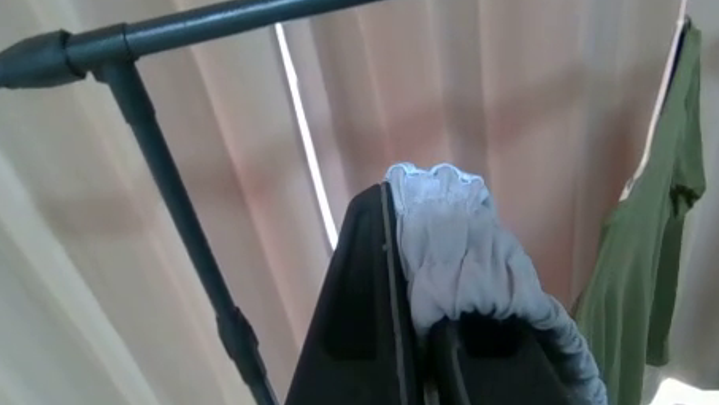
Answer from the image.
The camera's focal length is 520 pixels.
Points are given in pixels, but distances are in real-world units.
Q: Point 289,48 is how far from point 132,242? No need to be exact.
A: approx. 386 millimetres
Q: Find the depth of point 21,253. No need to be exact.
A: approx. 781 millimetres
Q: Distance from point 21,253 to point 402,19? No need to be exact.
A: approx. 658 millimetres
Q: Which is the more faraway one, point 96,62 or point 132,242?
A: point 132,242
